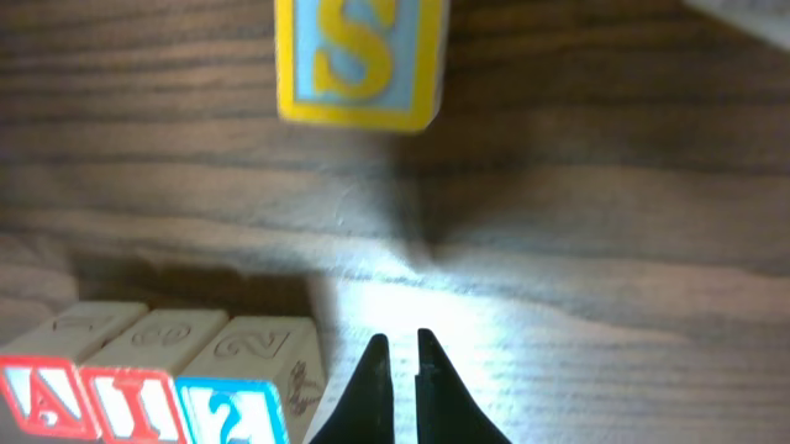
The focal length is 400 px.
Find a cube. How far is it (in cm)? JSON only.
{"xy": [251, 384], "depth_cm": 10.2}
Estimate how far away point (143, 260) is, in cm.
13.2
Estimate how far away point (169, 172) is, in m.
0.12
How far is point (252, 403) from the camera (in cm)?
10.3
